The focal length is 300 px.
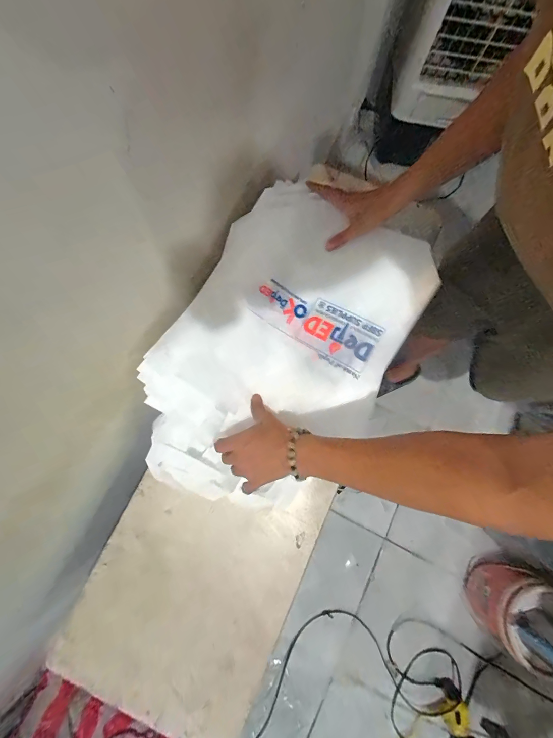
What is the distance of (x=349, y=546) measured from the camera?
1.02 m

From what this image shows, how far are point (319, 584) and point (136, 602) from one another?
62.0cm

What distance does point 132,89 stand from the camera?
0.28m

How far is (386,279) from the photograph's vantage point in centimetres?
52.2

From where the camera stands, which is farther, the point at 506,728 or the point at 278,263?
the point at 506,728

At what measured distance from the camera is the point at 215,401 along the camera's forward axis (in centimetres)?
49.3

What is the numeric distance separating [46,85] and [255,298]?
1.134 feet

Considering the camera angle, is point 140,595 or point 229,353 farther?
point 140,595

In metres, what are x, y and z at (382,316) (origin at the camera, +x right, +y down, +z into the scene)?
(0.181, -0.090, 0.513)

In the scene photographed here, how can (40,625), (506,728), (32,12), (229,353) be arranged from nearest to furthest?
(32,12)
(229,353)
(40,625)
(506,728)

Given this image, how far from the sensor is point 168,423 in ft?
1.60

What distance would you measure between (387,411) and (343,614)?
68.2cm

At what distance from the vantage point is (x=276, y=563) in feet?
1.98

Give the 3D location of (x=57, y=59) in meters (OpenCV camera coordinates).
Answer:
(-0.164, -0.232, 0.226)

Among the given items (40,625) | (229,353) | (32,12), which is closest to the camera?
(32,12)

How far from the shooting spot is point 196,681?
536 mm

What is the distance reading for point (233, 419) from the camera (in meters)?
0.51

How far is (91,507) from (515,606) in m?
1.10

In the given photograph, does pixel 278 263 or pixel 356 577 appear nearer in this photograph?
pixel 278 263

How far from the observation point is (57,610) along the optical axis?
0.71 meters

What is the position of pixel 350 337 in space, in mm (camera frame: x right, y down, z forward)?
(129, -55, 522)

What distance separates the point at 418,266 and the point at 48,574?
0.92 m

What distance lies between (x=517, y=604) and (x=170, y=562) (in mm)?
929
